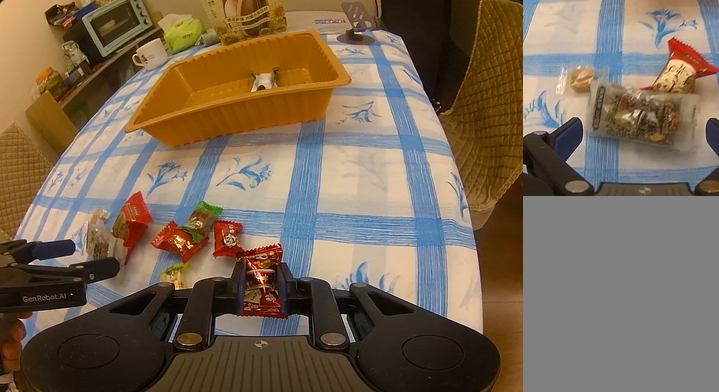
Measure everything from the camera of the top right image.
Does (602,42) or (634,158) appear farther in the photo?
(602,42)

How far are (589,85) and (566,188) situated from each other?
145mm

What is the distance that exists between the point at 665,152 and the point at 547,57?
15.3 cm

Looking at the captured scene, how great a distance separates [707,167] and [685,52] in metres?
0.10

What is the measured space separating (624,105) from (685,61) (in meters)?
0.06

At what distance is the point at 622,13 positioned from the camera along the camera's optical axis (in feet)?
0.83

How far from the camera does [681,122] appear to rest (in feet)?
0.53

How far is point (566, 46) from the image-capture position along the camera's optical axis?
238 mm

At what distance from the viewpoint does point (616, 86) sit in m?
0.18

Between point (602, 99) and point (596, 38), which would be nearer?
point (602, 99)

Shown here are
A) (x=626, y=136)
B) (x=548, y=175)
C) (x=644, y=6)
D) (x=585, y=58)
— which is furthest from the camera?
(x=644, y=6)

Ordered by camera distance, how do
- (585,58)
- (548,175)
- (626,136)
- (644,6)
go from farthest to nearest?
(644,6), (585,58), (626,136), (548,175)

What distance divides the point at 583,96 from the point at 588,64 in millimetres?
36

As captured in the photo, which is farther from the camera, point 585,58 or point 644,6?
point 644,6

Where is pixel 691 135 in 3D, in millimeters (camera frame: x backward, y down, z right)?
(-163, 29, 52)

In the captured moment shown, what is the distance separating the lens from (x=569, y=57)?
23.0cm

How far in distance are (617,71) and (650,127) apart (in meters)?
0.07

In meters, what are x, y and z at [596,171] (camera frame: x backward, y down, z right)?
(-0.178, 0.059, -0.021)

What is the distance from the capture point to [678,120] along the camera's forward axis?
0.16 m

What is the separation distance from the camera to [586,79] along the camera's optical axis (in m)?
0.20

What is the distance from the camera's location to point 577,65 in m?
0.23

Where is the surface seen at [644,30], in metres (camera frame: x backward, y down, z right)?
(-0.238, -0.073, 0.025)

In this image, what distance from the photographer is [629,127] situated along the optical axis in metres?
0.17
